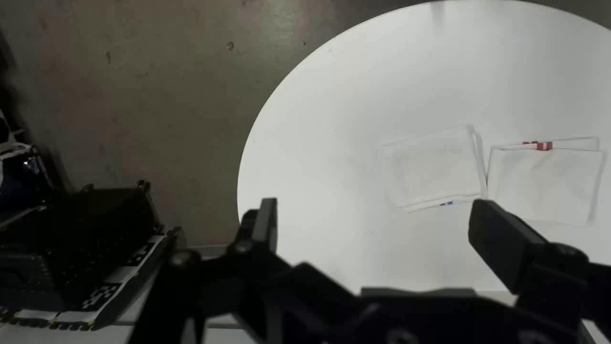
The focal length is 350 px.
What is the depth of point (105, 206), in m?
1.805
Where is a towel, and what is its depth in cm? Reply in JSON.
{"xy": [433, 166], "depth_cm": 71.8}
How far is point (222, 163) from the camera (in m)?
1.953
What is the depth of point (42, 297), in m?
1.430
